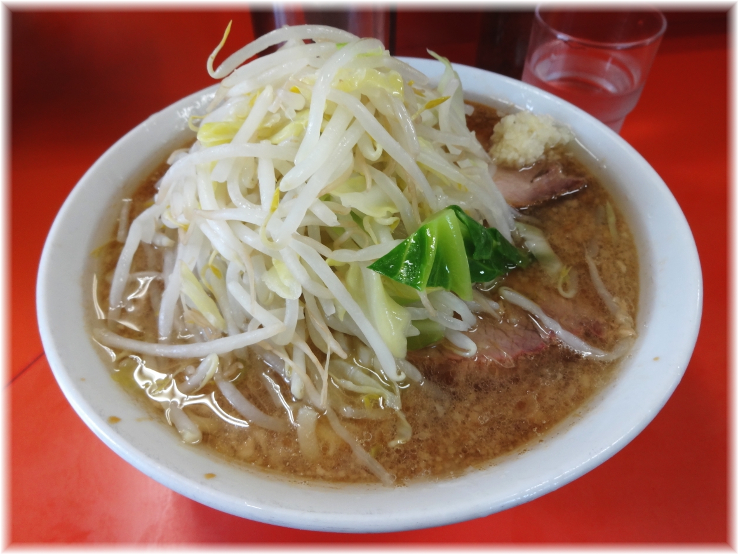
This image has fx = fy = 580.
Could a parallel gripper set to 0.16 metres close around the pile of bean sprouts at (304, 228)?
yes

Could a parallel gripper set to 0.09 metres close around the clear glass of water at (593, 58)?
yes

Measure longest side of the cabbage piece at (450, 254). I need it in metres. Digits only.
0.048

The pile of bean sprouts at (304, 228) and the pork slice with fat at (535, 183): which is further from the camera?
pork slice with fat

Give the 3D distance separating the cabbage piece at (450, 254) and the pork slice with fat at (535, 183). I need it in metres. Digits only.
0.080

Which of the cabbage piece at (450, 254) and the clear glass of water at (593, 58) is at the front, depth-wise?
cabbage piece

